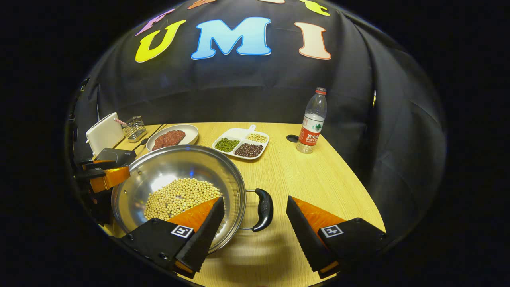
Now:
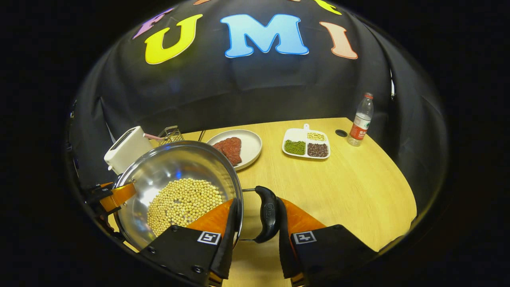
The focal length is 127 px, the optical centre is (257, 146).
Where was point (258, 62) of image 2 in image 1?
[219, 64]
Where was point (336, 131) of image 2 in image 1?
[288, 136]
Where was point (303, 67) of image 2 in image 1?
[264, 68]
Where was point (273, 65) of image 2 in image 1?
[233, 66]
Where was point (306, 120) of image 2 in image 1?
[259, 123]
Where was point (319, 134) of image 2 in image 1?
[262, 136]
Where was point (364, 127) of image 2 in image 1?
[313, 130]
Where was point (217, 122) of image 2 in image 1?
[177, 117]
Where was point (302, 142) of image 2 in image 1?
[237, 141]
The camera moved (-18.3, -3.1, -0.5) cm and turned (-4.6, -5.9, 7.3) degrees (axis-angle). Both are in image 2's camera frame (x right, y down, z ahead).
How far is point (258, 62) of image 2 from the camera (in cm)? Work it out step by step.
In image 1: (219, 64)
Lens distortion: too large to triangulate
Estimated depth ≈ 41.8 cm
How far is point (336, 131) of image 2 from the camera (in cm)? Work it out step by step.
In image 1: (288, 136)
Lens distortion: too large to triangulate
Estimated depth ≈ 47.9 cm
